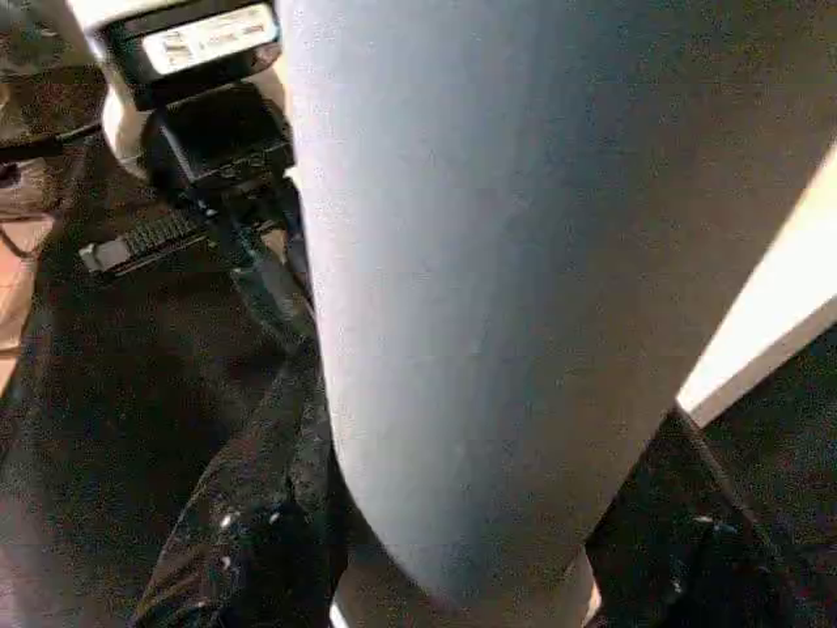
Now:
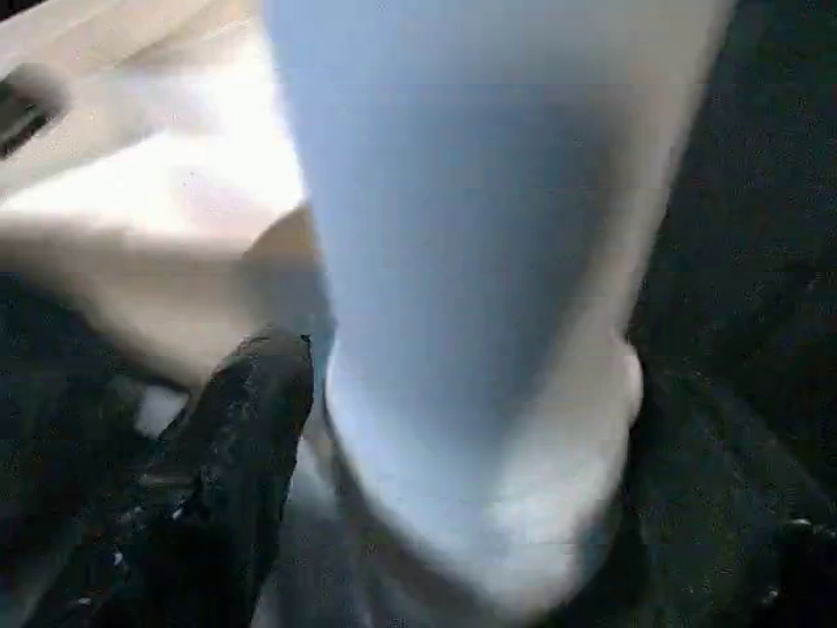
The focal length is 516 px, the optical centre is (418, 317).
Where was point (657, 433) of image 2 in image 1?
on the gripper
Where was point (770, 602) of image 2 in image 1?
on the gripper
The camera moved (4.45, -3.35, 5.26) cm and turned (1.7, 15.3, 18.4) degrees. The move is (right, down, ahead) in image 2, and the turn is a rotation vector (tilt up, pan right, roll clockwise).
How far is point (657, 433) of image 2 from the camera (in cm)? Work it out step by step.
Match in image 1: it moves with the camera, so can't triangulate
Depth: about 7.8 cm
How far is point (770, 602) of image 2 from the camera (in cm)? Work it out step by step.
Match in image 1: it moves with the camera, so can't triangulate
Depth: about 5.6 cm
